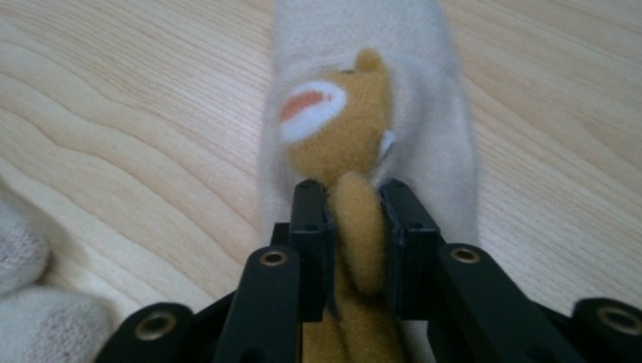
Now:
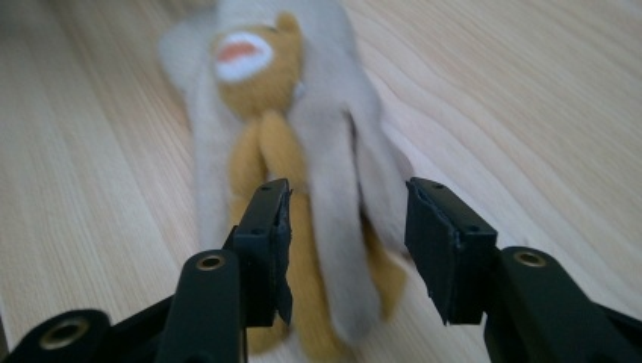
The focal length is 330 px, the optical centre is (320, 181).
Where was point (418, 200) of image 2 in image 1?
on the gripper
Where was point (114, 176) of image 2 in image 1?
out of view
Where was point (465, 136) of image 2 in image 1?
[144, 169]
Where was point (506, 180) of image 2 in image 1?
[197, 213]
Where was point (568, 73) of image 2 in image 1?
[267, 58]
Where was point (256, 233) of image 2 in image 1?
on the gripper
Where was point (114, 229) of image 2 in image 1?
out of view
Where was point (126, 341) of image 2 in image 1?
on the gripper
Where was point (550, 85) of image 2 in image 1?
[247, 76]
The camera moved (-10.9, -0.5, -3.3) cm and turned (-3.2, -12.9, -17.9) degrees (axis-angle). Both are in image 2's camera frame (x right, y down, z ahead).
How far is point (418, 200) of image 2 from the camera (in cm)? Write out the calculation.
Same point in image 1: it moves with the camera, so can't triangulate
Depth by eye ≈ 8.8 cm
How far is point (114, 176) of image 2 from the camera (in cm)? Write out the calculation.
Same point in image 1: out of view, so can't triangulate
Depth by eye ≈ 18.1 cm
